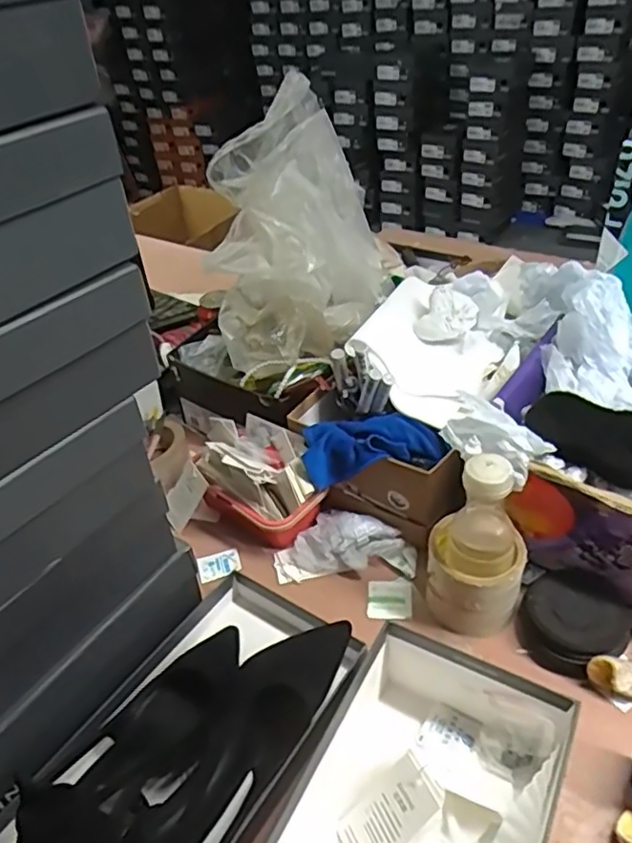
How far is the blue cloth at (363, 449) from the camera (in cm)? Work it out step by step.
Edges: (302, 461), (439, 434)
Physical span ≈ 15.1 cm
Span in the image = √((439 − 302)² + (461 − 434)²) = 140 px
Focal length ≈ 630 px
Distance = focal length × physical span ÷ span in the image = 630 × 15.1 ÷ 140 = 68.0 cm
